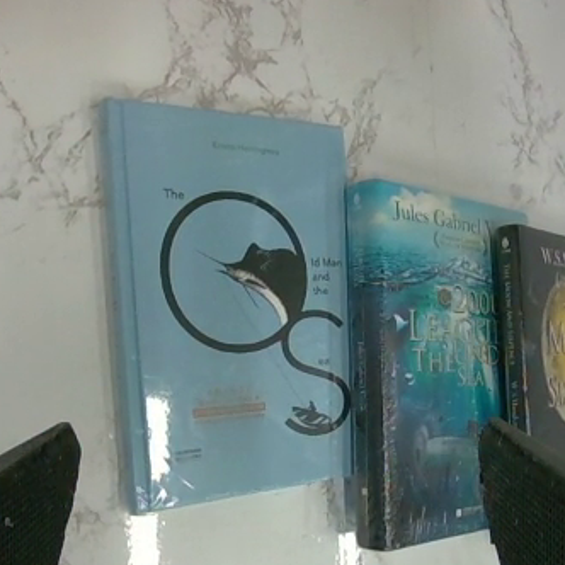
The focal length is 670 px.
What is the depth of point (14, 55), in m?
0.334
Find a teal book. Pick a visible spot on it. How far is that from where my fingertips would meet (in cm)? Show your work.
Where the fingertips would meet: at (276, 431), depth ≈ 14.9 cm
Teal book: at (227, 216), depth ≈ 37.0 cm
Forward = object depth - fingertip depth = 37.0 - 14.9 = 22.1 cm
Right of the fingertips ≈ -3.0 cm
Down from the fingertips ≈ -9.1 cm
Straight-line distance = sqrt(forward^2 + right^2 + down^2) = sqrt(22.1^2 + (-3.0)^2 + (-9.1)^2) = 24.1 cm
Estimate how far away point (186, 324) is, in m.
0.355
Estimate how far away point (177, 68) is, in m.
0.378
